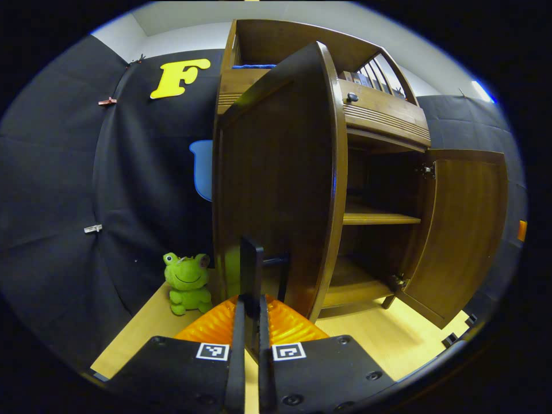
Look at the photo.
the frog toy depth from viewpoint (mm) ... 443
